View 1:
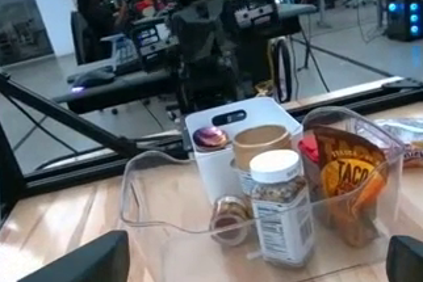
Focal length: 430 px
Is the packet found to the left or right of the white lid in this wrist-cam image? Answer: right
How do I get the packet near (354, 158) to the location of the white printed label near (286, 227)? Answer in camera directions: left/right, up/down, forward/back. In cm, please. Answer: 6.6 cm to the left; 6.1 cm down; 2.8 cm back
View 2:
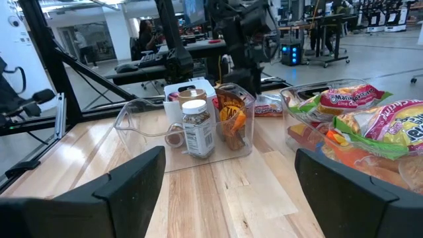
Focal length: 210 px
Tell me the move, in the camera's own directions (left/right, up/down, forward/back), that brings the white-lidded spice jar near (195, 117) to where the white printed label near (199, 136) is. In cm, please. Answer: 0.6 cm to the right; 3.4 cm down; 0.1 cm forward
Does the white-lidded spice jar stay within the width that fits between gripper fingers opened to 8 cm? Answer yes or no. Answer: yes
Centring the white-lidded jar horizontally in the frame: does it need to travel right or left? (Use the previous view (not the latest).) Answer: left
